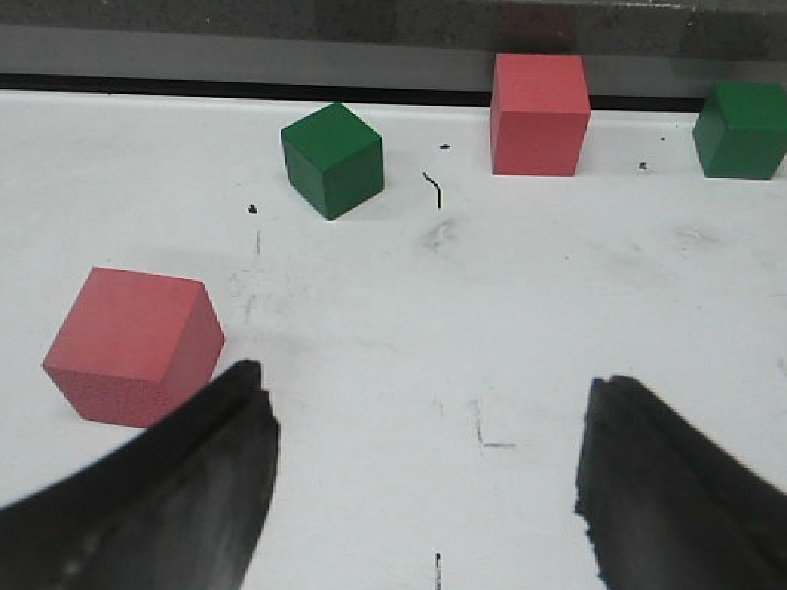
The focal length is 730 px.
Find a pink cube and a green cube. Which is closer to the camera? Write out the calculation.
Pink cube: at (129, 344), depth: about 35.4 cm
Green cube: at (331, 158), depth: about 45.2 cm
Comparison: 35.4 < 45.2
Closer to the camera: pink cube
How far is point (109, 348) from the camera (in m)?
0.352
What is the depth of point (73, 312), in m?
0.363
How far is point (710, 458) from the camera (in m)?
0.088
